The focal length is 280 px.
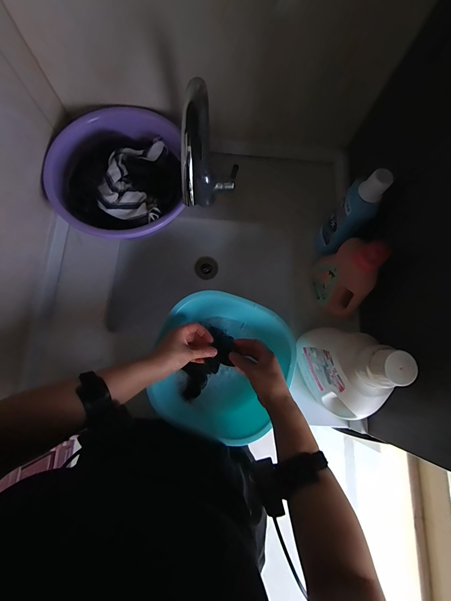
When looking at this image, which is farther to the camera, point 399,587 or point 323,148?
point 399,587

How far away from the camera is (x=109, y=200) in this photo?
1.952ft

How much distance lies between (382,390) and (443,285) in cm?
18.3

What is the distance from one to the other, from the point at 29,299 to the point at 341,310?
2.181ft

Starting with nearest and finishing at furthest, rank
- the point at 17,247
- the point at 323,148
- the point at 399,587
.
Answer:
the point at 17,247
the point at 323,148
the point at 399,587

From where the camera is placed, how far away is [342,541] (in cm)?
32.3

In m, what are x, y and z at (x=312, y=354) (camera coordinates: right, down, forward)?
(0.170, 0.105, 0.537)

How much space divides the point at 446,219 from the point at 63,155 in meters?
0.754

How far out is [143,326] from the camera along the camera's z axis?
80.1 centimetres

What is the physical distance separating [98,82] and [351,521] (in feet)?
3.082

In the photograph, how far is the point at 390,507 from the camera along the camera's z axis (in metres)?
1.339

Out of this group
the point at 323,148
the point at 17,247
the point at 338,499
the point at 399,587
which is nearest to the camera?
the point at 338,499

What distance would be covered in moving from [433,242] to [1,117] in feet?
2.572

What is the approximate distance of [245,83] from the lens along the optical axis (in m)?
0.686

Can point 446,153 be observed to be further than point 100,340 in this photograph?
No

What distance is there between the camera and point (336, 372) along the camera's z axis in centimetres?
45.5

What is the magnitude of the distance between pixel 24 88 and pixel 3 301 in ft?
1.413

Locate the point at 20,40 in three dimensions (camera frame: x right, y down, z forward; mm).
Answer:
(-406, -515, 546)

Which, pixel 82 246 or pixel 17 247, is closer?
pixel 17 247

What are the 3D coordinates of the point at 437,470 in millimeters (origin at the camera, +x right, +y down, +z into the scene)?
(984, 788, 1278)

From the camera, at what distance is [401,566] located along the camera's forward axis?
1278 mm

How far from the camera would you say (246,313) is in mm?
586

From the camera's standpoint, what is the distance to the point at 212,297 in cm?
57.0
